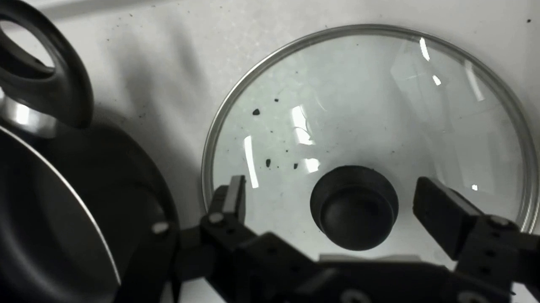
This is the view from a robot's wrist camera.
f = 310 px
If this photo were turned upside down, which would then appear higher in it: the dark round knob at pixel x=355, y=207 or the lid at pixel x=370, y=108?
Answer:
the dark round knob
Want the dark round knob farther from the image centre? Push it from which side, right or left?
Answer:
left
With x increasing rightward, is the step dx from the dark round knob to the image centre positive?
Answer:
no
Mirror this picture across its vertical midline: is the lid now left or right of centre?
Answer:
left
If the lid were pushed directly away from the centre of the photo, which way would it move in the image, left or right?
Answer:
right
